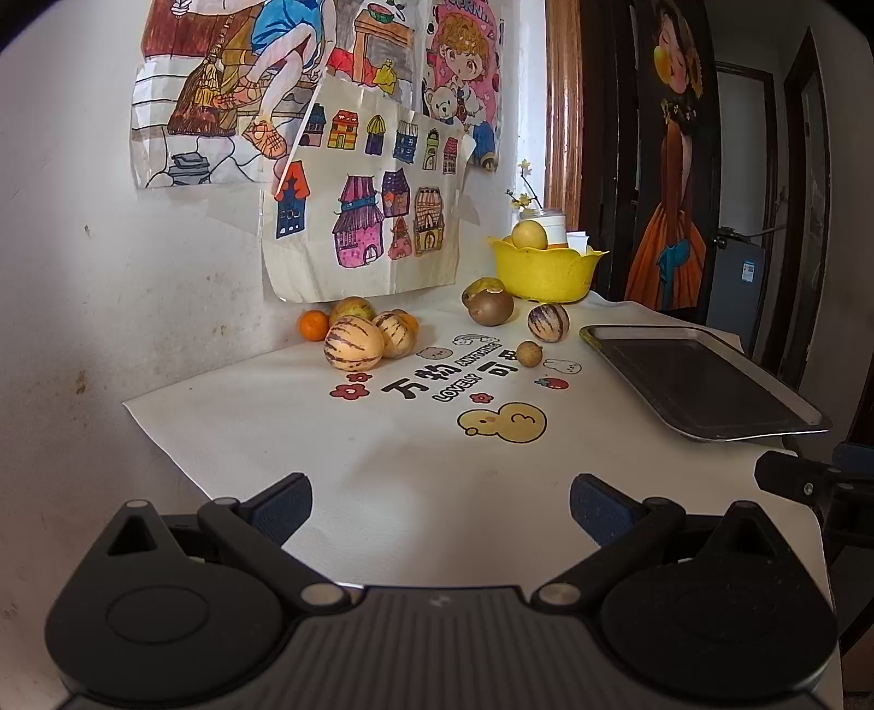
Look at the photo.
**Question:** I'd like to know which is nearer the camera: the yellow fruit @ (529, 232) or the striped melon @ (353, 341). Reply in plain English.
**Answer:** Pretty sure it's the striped melon.

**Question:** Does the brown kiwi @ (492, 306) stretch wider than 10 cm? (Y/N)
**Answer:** N

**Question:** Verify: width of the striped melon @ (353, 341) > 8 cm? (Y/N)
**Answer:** N

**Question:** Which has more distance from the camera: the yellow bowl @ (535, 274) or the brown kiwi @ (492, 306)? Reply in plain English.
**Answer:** The yellow bowl is the farther one.

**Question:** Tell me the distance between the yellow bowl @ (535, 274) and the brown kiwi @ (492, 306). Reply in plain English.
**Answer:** The distance is about 17.0 cm.

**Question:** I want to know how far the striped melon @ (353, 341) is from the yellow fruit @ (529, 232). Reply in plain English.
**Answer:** Around 38.6 cm, point to point.

